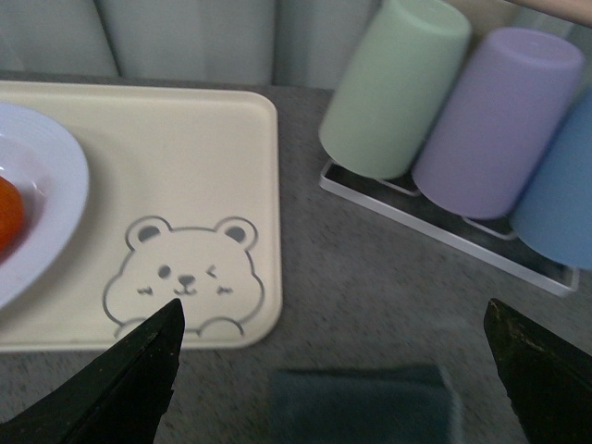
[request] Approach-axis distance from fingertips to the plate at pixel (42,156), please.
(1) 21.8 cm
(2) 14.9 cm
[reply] (1) 21.8 cm
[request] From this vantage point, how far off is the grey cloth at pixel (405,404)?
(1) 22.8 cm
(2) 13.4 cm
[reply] (1) 22.8 cm
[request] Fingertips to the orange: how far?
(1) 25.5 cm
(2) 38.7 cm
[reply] (1) 25.5 cm
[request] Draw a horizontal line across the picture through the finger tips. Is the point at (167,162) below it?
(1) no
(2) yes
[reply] (1) no
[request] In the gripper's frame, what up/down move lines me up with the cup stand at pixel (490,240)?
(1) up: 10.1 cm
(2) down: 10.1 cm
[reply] (2) down: 10.1 cm
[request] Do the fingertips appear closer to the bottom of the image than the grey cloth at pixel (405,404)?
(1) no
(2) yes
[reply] (1) no
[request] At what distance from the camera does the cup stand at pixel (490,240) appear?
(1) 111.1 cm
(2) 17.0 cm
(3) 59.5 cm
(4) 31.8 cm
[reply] (4) 31.8 cm
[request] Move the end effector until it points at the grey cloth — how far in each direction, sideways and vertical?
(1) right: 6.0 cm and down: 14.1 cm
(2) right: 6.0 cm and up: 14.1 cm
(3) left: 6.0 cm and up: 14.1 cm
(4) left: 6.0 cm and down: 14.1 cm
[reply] (1) right: 6.0 cm and down: 14.1 cm
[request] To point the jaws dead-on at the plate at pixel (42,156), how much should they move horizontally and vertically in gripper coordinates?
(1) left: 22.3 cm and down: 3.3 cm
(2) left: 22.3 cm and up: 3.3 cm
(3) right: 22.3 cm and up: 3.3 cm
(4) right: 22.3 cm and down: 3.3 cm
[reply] (1) left: 22.3 cm and down: 3.3 cm
